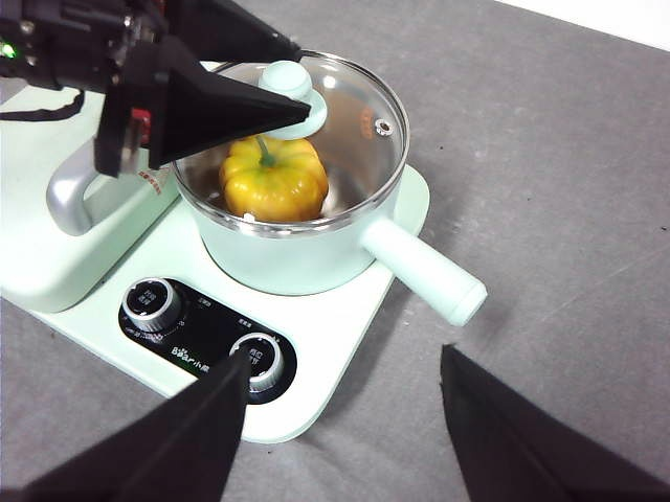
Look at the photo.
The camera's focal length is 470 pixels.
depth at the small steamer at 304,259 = 304 mm
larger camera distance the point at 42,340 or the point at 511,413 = the point at 42,340
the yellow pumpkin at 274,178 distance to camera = 342 mm
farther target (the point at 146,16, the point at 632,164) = the point at 632,164
